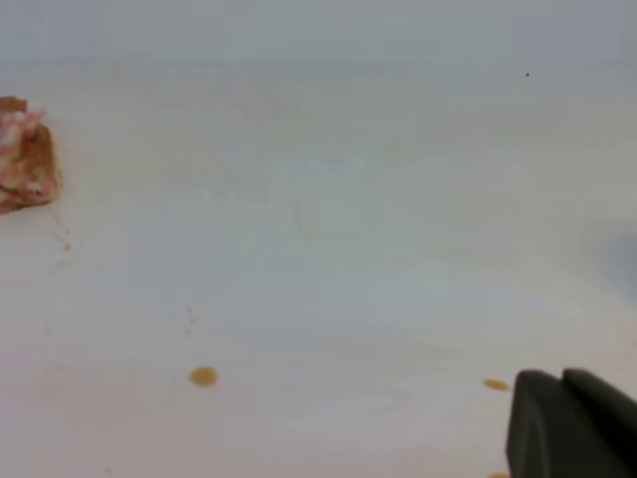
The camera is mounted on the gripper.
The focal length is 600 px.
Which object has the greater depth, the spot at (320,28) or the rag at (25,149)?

The spot at (320,28).

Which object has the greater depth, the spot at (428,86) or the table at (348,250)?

The spot at (428,86).

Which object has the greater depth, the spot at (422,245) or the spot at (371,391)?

The spot at (422,245).

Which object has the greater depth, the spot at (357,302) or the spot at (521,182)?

The spot at (521,182).

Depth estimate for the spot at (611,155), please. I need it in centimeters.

46.5 cm.

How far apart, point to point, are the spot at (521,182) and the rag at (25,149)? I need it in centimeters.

33.9 cm.

